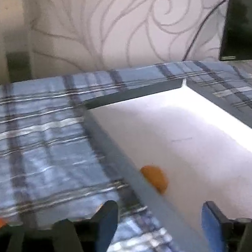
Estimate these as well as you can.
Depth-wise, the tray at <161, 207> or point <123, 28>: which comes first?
the tray at <161, 207>

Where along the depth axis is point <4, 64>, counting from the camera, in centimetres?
~51.5 centimetres

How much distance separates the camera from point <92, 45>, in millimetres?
~619 millimetres

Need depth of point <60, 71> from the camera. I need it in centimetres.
~62.7 centimetres

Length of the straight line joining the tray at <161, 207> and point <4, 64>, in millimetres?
~449 millimetres

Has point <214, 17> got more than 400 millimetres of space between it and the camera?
yes

